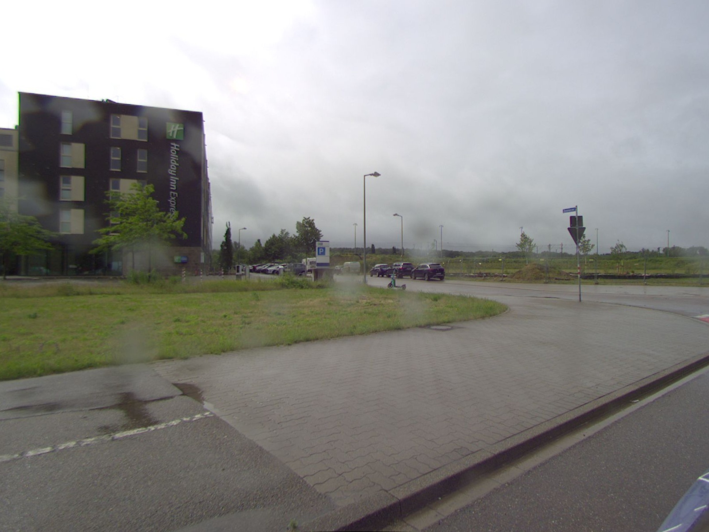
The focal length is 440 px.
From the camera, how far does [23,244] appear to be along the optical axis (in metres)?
35.7

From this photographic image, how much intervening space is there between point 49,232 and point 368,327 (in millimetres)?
35729

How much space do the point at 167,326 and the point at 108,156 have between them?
39397 millimetres

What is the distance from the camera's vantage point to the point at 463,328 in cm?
904

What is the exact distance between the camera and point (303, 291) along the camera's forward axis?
22501 mm

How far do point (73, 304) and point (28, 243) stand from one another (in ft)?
82.2

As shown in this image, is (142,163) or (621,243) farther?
(621,243)

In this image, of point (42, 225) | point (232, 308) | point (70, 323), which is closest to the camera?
point (70, 323)

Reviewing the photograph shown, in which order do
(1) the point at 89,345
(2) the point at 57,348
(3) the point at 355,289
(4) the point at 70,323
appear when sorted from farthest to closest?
(3) the point at 355,289
(4) the point at 70,323
(1) the point at 89,345
(2) the point at 57,348

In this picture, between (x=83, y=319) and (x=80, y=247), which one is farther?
(x=80, y=247)

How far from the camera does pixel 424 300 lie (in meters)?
17.0

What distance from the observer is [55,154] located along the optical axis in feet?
134

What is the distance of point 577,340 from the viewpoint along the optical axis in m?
7.95

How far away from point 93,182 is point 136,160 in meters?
4.27

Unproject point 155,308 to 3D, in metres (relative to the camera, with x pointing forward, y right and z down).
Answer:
(13.76, -6.18, 1.27)

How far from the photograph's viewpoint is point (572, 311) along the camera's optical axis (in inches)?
510

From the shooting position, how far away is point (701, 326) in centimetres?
1067

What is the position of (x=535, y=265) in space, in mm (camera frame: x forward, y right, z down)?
(42195, 17435, -5)

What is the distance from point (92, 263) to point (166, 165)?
446 inches

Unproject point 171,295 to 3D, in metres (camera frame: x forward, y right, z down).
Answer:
(18.74, -7.75, 1.19)

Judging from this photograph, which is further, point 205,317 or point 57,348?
point 205,317

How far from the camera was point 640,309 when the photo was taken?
14.2 metres

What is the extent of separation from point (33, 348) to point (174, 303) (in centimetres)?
864
